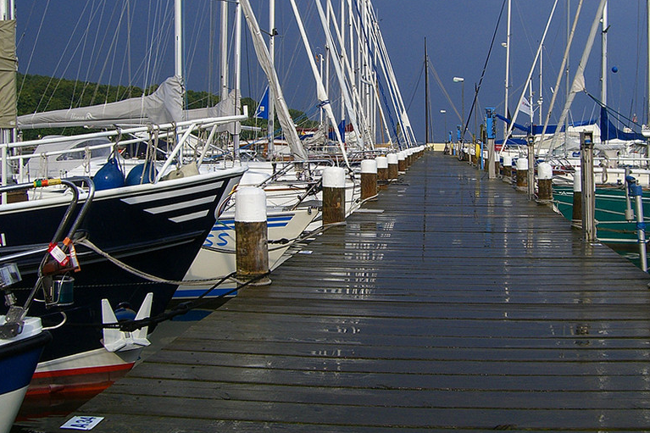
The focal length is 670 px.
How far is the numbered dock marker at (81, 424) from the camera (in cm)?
359.8
